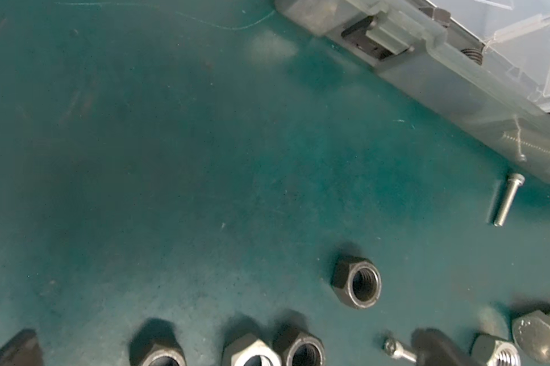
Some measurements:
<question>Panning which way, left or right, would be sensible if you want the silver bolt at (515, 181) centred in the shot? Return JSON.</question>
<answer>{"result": "right"}</answer>
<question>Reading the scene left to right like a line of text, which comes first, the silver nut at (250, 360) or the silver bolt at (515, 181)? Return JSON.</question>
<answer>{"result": "the silver nut"}</answer>
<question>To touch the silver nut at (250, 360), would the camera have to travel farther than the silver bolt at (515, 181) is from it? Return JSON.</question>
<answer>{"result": "no"}</answer>
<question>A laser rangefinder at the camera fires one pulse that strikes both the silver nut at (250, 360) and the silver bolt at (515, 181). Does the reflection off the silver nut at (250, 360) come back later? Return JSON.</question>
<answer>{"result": "no"}</answer>
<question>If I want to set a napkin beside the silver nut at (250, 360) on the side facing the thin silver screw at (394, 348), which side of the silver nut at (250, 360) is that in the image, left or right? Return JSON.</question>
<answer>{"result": "right"}</answer>
